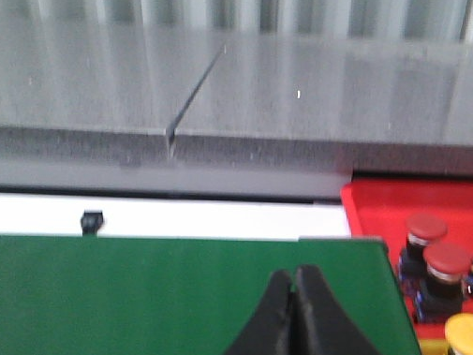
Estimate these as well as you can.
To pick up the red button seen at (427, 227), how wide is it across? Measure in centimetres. Side to side, the width of the red button seen at (427, 227) is about 3.4 centimetres.
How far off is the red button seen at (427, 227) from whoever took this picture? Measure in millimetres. The red button seen at (427, 227) appears at a camera distance of 404 millimetres.
